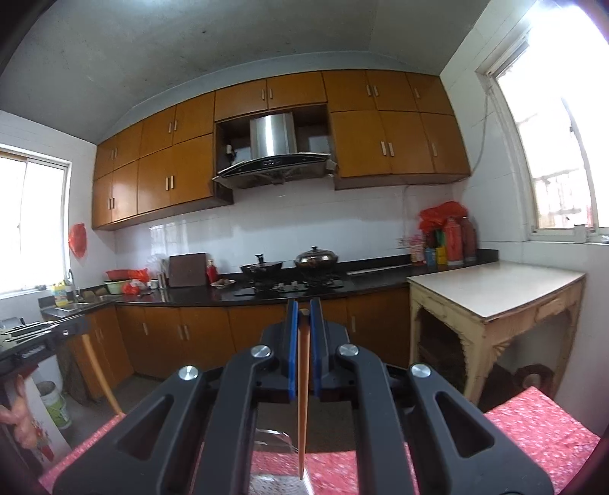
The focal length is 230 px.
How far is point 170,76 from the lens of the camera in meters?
1.465

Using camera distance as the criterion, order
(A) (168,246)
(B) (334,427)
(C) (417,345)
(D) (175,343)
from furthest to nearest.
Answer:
1. (A) (168,246)
2. (D) (175,343)
3. (C) (417,345)
4. (B) (334,427)

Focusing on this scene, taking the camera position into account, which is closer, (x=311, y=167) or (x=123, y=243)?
(x=311, y=167)

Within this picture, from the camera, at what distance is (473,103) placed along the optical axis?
1162 millimetres

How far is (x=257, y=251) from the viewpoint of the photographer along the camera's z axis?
197.7 cm

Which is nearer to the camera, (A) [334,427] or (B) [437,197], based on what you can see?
(A) [334,427]

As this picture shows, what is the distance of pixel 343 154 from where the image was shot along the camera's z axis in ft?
5.032

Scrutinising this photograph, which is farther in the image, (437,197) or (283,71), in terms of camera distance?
(437,197)

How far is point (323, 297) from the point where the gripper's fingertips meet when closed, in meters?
1.279

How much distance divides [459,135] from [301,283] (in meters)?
1.781

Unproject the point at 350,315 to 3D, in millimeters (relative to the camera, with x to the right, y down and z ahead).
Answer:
(285, 406, 1371)

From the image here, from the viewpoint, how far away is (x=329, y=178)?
6.321 ft

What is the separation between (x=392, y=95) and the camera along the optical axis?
4.882 feet

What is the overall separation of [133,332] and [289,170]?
184.5cm

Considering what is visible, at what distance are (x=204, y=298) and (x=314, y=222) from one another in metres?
1.055

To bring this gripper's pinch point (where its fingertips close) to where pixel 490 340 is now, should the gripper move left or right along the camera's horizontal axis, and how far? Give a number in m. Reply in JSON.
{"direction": "right", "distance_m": 0.606}

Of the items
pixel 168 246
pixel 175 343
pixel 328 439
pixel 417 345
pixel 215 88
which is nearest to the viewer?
pixel 328 439

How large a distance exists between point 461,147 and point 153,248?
3.012 meters

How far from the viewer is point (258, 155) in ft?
5.401

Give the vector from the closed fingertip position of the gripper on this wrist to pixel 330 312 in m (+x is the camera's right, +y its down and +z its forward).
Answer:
(0.165, 0.351, 1.249)

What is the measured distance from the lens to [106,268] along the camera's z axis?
1.941 meters

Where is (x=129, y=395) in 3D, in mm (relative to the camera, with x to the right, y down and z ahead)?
(-1391, 1169, 1191)

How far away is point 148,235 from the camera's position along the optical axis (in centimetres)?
206.8

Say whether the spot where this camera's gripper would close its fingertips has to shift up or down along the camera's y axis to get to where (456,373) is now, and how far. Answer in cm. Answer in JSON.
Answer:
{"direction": "down", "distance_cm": 62.0}

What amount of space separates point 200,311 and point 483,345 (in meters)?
1.559

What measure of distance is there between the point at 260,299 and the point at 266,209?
855mm

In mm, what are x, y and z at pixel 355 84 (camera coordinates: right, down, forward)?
(413, -1308, 1505)
